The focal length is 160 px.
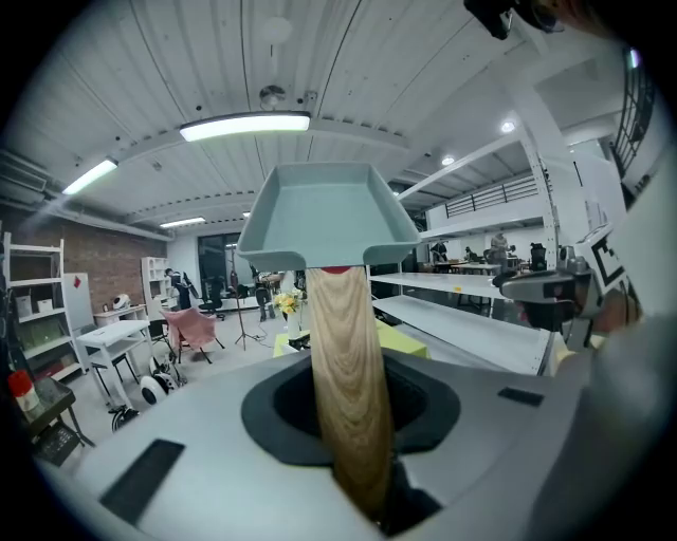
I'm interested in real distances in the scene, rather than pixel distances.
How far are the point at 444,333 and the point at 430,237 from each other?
0.812 meters

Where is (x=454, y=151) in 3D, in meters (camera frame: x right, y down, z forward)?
(4.212, -4.441, 4.412)

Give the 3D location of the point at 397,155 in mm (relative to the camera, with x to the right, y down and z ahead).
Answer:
(839, -1728, 2040)

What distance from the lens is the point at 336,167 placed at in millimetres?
198

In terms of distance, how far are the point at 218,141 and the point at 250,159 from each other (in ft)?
1.856

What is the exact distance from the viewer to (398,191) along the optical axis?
6815mm

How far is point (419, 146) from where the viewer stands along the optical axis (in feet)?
5.384

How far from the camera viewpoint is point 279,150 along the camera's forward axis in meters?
1.864

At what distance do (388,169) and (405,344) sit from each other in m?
2.645

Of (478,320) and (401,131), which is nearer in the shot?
(478,320)

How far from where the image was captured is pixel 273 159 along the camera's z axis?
6.646ft

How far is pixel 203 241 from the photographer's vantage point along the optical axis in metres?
4.074

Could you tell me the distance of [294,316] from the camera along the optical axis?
91.7 centimetres

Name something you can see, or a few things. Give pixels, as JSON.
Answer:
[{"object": "handle", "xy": [343, 380]}, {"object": "pan", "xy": [325, 218]}]

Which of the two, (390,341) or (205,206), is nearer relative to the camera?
(390,341)

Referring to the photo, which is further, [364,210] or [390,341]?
[390,341]

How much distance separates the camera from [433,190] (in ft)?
4.265

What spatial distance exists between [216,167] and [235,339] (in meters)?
2.991
